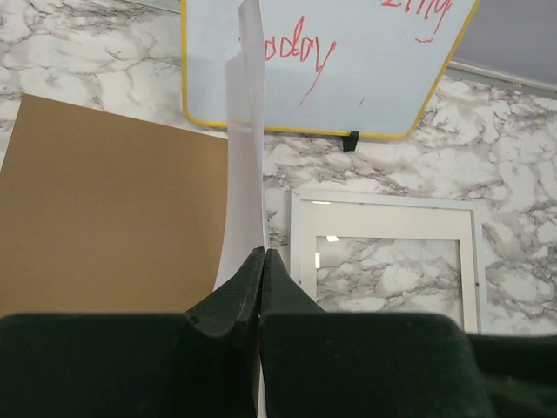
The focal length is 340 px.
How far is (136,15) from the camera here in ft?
1.610

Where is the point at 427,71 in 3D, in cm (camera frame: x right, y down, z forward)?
(20.1, -19.4, 46.4)

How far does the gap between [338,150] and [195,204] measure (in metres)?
0.237

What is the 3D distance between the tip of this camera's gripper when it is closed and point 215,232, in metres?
0.338

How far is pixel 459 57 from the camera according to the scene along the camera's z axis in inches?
24.45

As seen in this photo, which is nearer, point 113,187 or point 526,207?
point 113,187

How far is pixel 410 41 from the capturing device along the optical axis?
0.430 m

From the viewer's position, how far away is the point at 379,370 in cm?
3.0

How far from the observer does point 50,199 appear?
0.430 metres

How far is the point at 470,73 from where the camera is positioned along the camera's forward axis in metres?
0.633

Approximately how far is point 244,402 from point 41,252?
1.496ft

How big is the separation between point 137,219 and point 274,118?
232 mm

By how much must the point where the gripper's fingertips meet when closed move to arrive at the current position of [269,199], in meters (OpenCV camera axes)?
(-0.011, -0.038, 0.354)

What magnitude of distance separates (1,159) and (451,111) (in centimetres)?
69.3

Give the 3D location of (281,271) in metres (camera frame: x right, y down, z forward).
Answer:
(0.000, 0.019, 0.115)

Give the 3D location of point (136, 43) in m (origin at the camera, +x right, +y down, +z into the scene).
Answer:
(-0.209, -0.244, 0.485)

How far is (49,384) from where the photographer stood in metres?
0.030

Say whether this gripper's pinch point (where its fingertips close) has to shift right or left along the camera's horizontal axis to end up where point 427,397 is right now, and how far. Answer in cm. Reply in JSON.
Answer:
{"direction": "right", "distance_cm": 1.9}

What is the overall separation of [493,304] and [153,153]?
1.963ft

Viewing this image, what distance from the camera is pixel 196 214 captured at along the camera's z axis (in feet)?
1.552

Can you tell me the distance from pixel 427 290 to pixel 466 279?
77 millimetres

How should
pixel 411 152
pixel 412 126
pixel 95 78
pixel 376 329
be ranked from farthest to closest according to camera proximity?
pixel 411 152
pixel 412 126
pixel 95 78
pixel 376 329

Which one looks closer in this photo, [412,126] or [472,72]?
[412,126]

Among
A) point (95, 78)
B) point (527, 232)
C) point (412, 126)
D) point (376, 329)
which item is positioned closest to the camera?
point (376, 329)

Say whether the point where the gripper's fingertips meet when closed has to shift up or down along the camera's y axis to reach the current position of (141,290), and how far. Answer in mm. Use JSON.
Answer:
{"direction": "down", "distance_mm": 82}

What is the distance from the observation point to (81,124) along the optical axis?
17.77 inches
